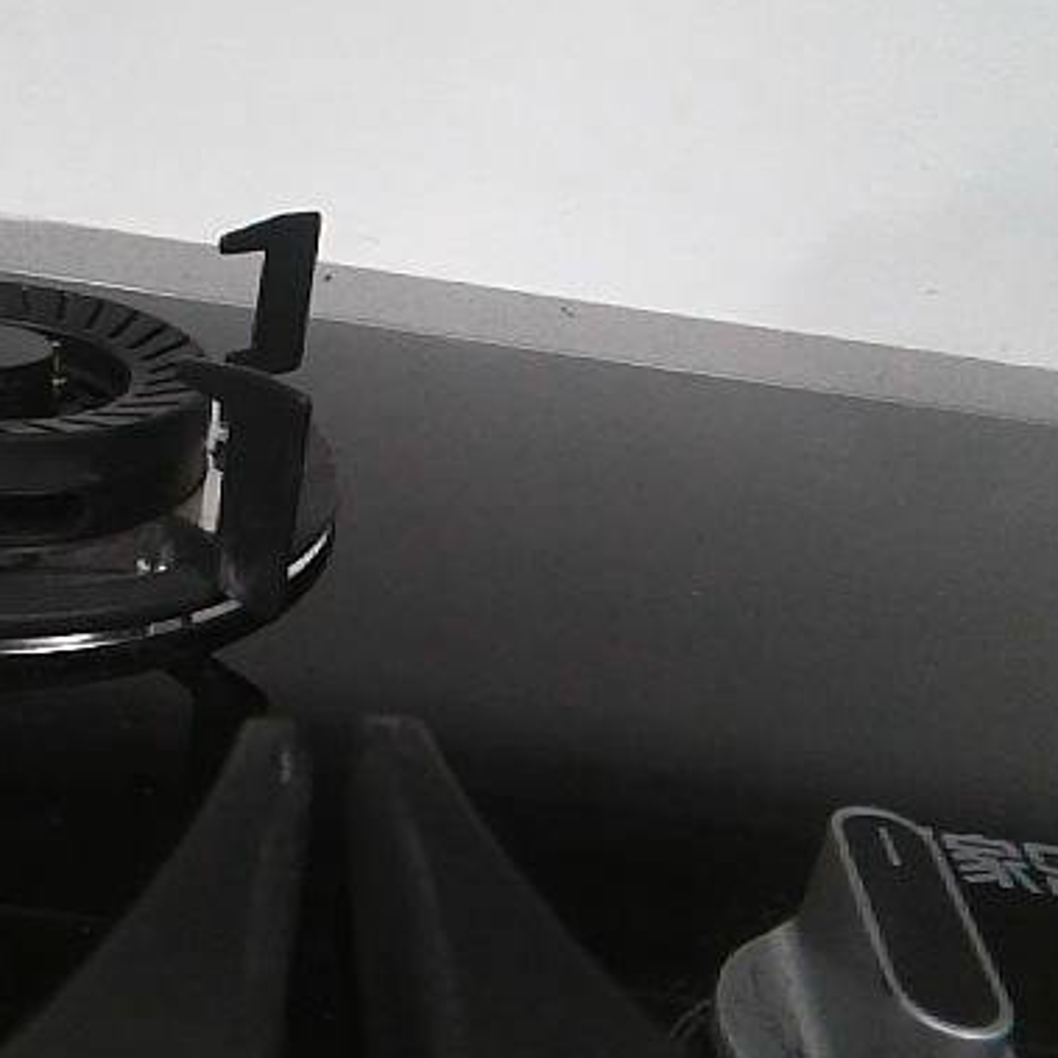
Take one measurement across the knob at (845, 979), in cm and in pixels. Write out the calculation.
Real span: about 3.9 cm
Endpoints: (718, 979), (1000, 979)
Span in the image = 1000 - 718 = 282 px
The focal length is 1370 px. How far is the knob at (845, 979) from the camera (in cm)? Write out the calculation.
Depth = focal length * real span / span in the image = 1370 * 3.9 / 282 = 18.9 cm
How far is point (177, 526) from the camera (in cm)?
30.8
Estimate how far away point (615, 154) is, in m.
0.577
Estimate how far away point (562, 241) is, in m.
0.593
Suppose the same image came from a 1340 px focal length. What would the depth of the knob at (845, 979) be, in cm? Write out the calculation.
Depth = focal length * real span / span in the image = 1340 * 3.9 / 282 = 18.5 cm
